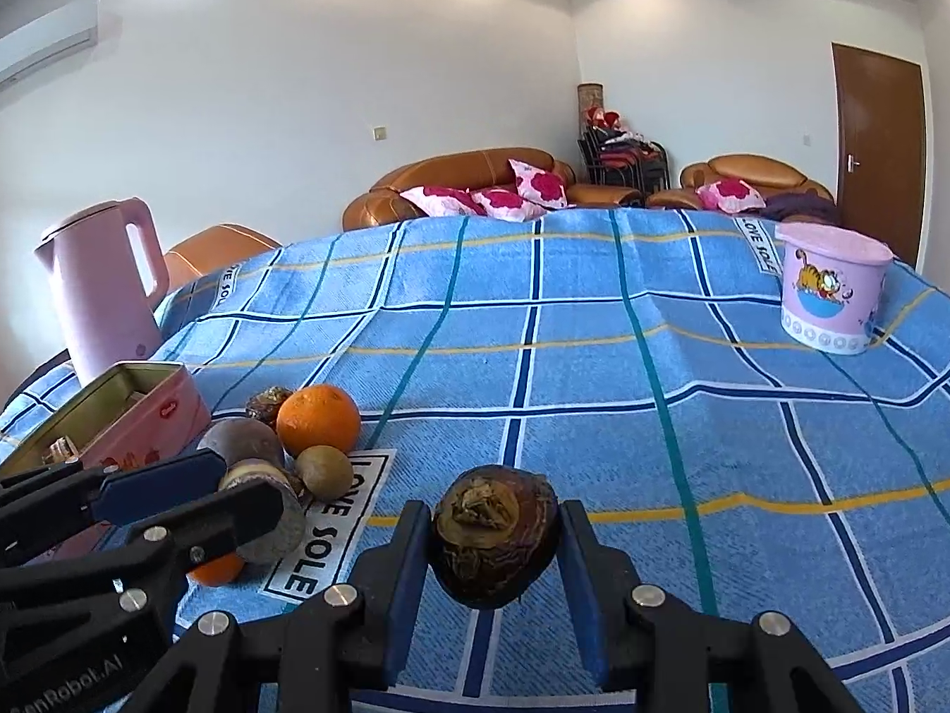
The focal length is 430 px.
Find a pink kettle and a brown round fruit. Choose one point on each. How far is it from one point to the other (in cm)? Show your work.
Pink kettle: pixel (130, 336), depth ≈ 38.5 cm
Brown round fruit: pixel (494, 530), depth ≈ 10.3 cm
Difference across the image ≈ 44.8 cm
Depth difference = 38.5 − 10.3 = 28.2 cm
Total distance = √(difference across the image² + depth difference²) = √(44.8² + 28.2²) = 52.9 cm
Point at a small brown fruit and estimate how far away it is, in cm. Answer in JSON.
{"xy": [326, 473], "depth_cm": 18.8}
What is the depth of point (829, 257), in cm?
22.2
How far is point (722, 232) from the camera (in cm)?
35.9
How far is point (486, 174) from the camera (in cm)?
272.9
